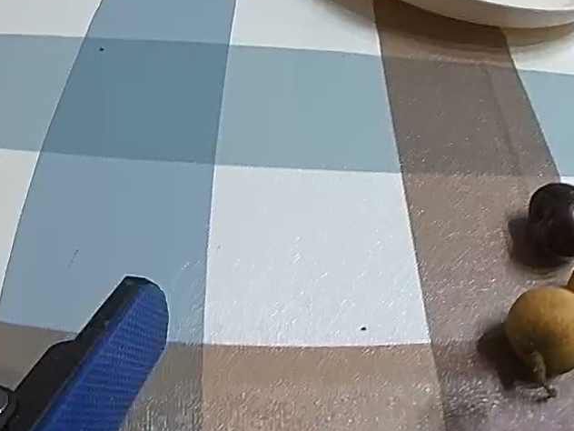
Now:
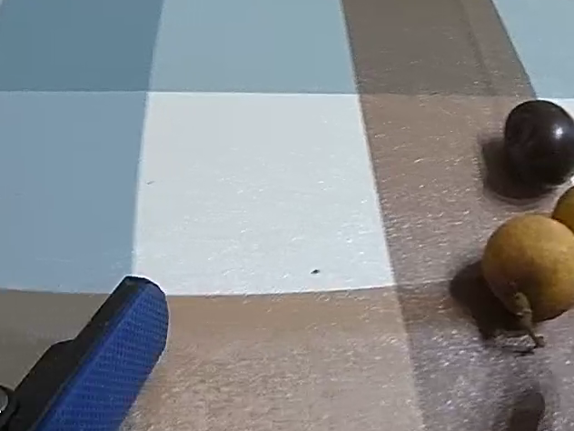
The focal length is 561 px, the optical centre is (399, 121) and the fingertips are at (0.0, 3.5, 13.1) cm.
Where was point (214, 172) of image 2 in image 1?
[274, 240]
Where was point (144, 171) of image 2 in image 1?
[212, 237]
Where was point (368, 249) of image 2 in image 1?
[408, 311]
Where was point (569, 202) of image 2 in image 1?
out of view
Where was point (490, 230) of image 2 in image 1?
[513, 297]
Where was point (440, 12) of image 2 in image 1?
[475, 95]
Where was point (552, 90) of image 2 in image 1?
[573, 170]
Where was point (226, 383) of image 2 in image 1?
[284, 420]
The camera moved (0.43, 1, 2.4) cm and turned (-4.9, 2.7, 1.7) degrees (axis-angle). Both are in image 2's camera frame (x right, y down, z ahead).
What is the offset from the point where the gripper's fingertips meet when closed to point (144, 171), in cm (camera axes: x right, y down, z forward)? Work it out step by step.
Same point in image 1: (212, 237)
Lens distortion: too large to triangulate
Depth by eye ≈ 14.1 cm
Right of the camera ≈ -6.9 cm
Down from the camera ≈ 1.4 cm
From the fingertips = (right, down, depth) − fingertips = (-6.9, 1.4, 14.1) − (0.0, 3.5, 13.1) = (-6.9, -2.1, 1.0) cm
Would the fingertips close on that exact spot? no
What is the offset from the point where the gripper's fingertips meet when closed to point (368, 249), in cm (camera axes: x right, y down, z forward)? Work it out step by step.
Same point in image 1: (408, 311)
Lens distortion: too large to triangulate
Depth by eye ≈ 14.3 cm
Right of the camera = (x − centre x) × depth / focal length = (368 − 399) × 14.3 / 561 = -0.8 cm
Down from the camera = (y − centre y) × depth / focal length = (249 − 121) × 14.3 / 561 = 3.3 cm
From the fingertips = (right, down, depth) − fingertips = (-0.8, 3.3, 14.3) − (0.0, 3.5, 13.1) = (-0.8, -0.2, 1.2) cm
Would the fingertips close on that exact spot? maybe
